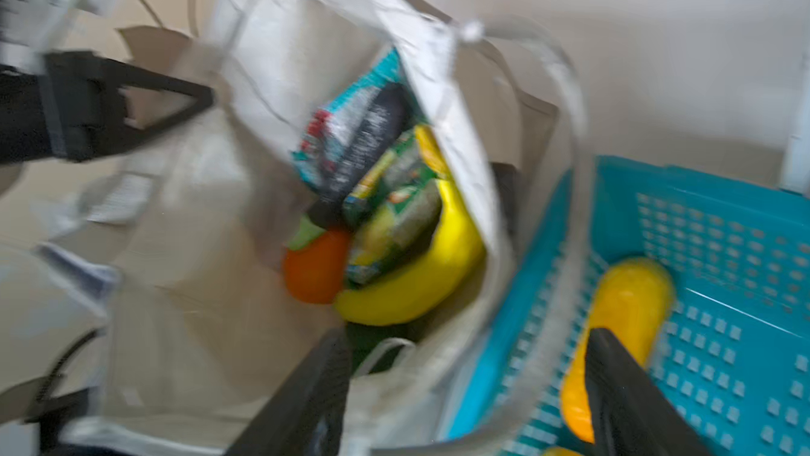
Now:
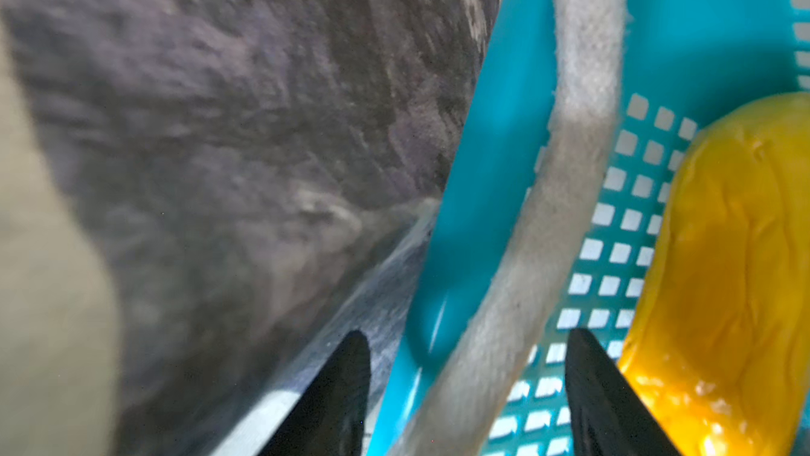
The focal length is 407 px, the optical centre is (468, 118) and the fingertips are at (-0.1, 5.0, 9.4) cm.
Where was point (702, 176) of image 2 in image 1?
[607, 283]
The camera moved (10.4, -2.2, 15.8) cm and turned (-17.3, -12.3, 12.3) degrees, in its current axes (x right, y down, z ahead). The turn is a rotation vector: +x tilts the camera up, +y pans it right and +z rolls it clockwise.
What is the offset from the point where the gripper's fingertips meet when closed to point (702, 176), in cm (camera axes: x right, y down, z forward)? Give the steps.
In image 1: (607, 283)
Lens distortion: small, but non-square pixels can throw off triangulation
Depth by eye ≈ 11.7 cm
Right of the camera = (x − centre x) × depth ÷ focal length = (702 − 468) × 11.7 ÷ 407 = 6.7 cm
Down from the camera = (y − centre y) × depth ÷ focal length = (176 − 118) × 11.7 ÷ 407 = 1.7 cm
Offset = (right, down, depth) − fingertips = (6.7, 1.7, 11.7) − (-0.1, 5.0, 9.4) = (6.8, -3.3, 2.3) cm
Between the fingers? no
